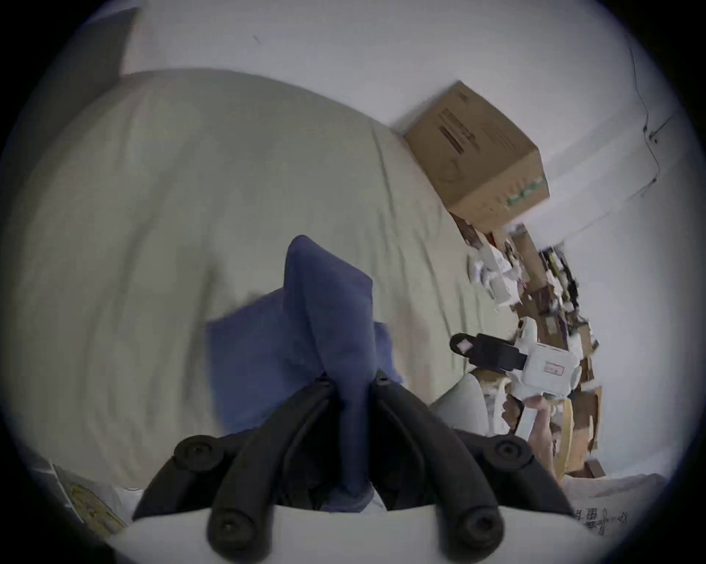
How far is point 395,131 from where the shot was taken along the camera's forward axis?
951 mm

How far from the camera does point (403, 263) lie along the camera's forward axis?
46.9 cm

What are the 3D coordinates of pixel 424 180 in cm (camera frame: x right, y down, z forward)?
(32.6, -47.3, 85.6)

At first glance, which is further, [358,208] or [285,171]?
[358,208]

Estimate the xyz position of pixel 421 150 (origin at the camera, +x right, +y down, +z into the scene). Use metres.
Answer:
(0.350, -0.678, 0.894)

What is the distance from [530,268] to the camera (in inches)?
51.28

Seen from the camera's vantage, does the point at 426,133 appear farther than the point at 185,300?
Yes

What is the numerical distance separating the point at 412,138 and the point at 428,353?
1.09 metres

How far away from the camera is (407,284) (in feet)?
1.46

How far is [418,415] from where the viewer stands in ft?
0.20

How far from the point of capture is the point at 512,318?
2.869 ft

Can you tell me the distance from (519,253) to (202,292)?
194.7 cm

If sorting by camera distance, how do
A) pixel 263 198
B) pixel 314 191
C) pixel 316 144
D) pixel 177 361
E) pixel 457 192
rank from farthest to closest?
pixel 457 192, pixel 316 144, pixel 314 191, pixel 263 198, pixel 177 361

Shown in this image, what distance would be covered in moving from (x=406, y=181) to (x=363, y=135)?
0.29m

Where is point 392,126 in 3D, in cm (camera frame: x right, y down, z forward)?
(21.5, -85.3, 92.0)

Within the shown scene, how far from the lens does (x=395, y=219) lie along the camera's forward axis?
1.770ft

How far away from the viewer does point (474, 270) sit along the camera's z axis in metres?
0.70

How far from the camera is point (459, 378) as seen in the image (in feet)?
1.40

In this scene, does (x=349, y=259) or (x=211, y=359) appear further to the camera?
(x=349, y=259)

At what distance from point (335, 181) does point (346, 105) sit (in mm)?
672

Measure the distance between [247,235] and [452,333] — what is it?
1.608 ft

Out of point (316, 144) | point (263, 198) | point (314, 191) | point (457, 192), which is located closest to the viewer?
point (263, 198)

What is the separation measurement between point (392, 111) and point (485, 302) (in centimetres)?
101.4
